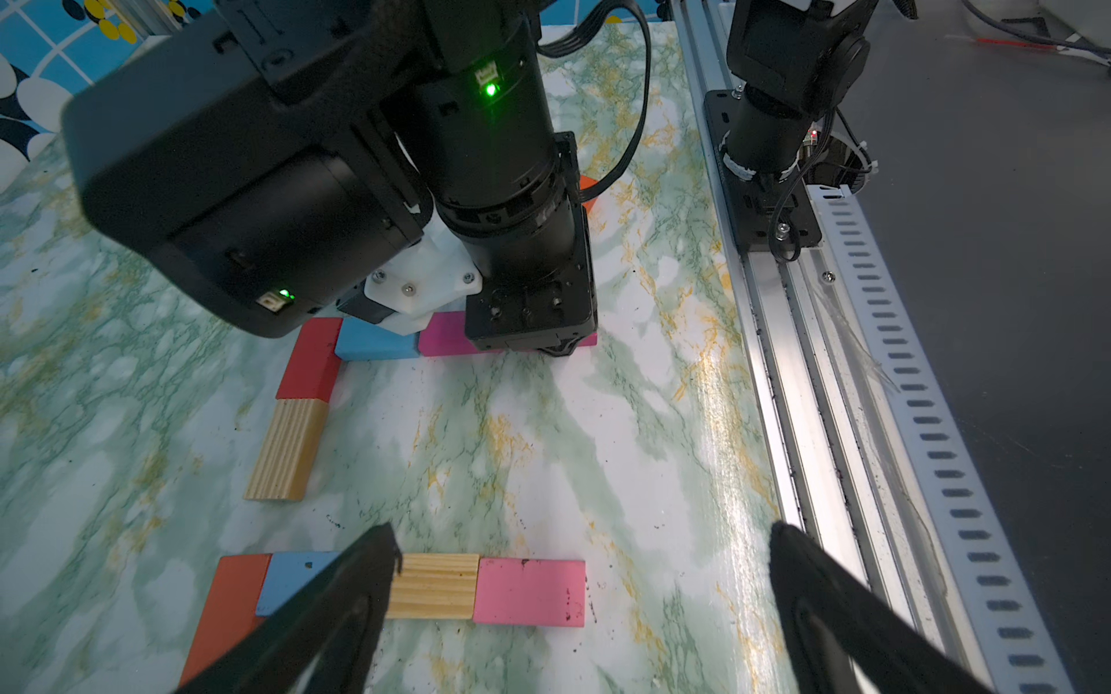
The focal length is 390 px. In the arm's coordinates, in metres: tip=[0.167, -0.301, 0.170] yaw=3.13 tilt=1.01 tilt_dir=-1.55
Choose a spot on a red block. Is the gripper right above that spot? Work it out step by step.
Red block: at (314, 362)
Where the gripper would land: (583, 561)
Error right in the image ≈ -0.191 m
Error up in the image ≈ 0.116 m
Image right, in the arm's axes = (cos(yaw), sin(yaw)) = (cos(3.13), sin(3.13)) = (-1.000, 0.012)
Image up, in the arm's axes = (-sin(yaw), cos(yaw)) = (-0.012, -1.000)
Move = error right × image right + error up × image up = -0.191 × (-1.000, 0.012) + 0.116 × (-0.012, -1.000) = (0.190, -0.118) m
Goal = tip + move = (0.167, -0.301) + (0.190, -0.118) = (0.357, -0.419) m
Length of the move = √(0.190² + (-0.118)²) = 0.224 m
Lined up (within 0.02 m)? 0.224 ≥ 0.02, so no
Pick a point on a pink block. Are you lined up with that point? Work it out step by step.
Pink block: at (530, 591)
Where the gripper would land: (583, 561)
Error right in the image ≈ -0.029 m
Error up in the image ≈ -0.013 m
Image right, in the arm's axes = (cos(yaw), sin(yaw)) = (cos(3.13), sin(3.13)) = (-1.000, 0.012)
Image up, in the arm's axes = (-sin(yaw), cos(yaw)) = (-0.012, -1.000)
Move = error right × image right + error up × image up = -0.029 × (-1.000, 0.012) + (-0.013) × (-0.012, -1.000) = (0.029, 0.013) m
Goal = tip + move = (0.167, -0.301) + (0.029, 0.013) = (0.196, -0.288) m
Length of the move = √(0.029² + 0.013²) = 0.032 m
Lined up (within 0.02 m)? 0.032 ≥ 0.02, so no
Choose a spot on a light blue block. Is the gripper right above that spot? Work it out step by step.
Light blue block: at (368, 343)
Where the gripper would land: (583, 561)
Error right in the image ≈ -0.157 m
Error up in the image ≈ 0.130 m
Image right, in the arm's axes = (cos(yaw), sin(yaw)) = (cos(3.13), sin(3.13)) = (-1.000, 0.012)
Image up, in the arm's axes = (-sin(yaw), cos(yaw)) = (-0.012, -1.000)
Move = error right × image right + error up × image up = -0.157 × (-1.000, 0.012) + 0.130 × (-0.012, -1.000) = (0.155, -0.132) m
Goal = tip + move = (0.167, -0.301) + (0.155, -0.132) = (0.322, -0.433) m
Length of the move = √(0.155² + (-0.132)²) = 0.204 m
Lined up (within 0.02 m)? 0.204 ≥ 0.02, so no
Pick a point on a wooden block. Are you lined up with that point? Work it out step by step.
Wooden block: at (279, 478)
Where the gripper would land: (583, 561)
Error right in the image ≈ -0.190 m
Error up in the image ≈ 0.042 m
Image right, in the arm's axes = (cos(yaw), sin(yaw)) = (cos(3.13), sin(3.13)) = (-1.000, 0.012)
Image up, in the arm's axes = (-sin(yaw), cos(yaw)) = (-0.012, -1.000)
Move = error right × image right + error up × image up = -0.190 × (-1.000, 0.012) + 0.042 × (-0.012, -1.000) = (0.189, -0.044) m
Goal = tip + move = (0.167, -0.301) + (0.189, -0.044) = (0.356, -0.345) m
Length of the move = √(0.189² + (-0.044)²) = 0.194 m
Lined up (within 0.02 m)? 0.194 ≥ 0.02, so no
